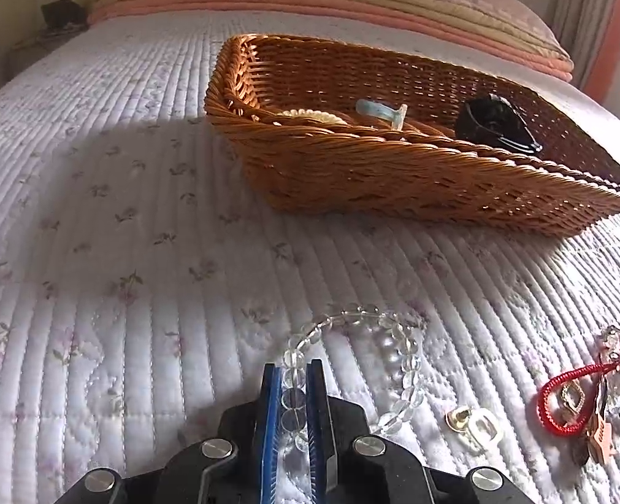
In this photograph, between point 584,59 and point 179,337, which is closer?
point 179,337

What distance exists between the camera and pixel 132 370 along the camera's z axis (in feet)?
0.39

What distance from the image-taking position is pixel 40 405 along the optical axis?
0.10m

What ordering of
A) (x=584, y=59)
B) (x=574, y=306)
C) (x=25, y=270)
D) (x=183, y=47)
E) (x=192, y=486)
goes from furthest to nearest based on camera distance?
1. (x=584, y=59)
2. (x=183, y=47)
3. (x=574, y=306)
4. (x=25, y=270)
5. (x=192, y=486)

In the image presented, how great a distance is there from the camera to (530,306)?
17.3cm

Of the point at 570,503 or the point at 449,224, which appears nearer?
the point at 570,503

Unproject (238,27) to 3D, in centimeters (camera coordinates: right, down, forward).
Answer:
(-13.1, -43.5, 62.7)

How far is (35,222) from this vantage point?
0.547 ft

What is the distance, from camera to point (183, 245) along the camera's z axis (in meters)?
0.17

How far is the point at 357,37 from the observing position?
0.69 metres

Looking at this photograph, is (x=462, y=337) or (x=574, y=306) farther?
(x=574, y=306)

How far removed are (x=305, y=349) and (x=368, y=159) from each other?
0.258ft

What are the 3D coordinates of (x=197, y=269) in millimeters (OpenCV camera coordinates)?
(-49, 7, 160)

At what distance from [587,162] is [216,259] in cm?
28.3

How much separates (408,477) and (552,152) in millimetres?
309

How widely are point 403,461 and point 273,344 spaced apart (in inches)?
3.03

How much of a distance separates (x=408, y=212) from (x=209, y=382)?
13.5 centimetres

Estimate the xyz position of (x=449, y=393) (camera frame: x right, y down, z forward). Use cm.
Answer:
(5.5, 5.4, 13.3)

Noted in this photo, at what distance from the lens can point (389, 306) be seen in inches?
6.32

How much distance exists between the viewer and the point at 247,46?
0.25m

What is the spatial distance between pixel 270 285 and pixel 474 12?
4.319 feet

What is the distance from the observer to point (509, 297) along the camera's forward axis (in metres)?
0.17

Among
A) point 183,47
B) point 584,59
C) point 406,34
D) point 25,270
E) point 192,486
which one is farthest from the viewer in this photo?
point 584,59
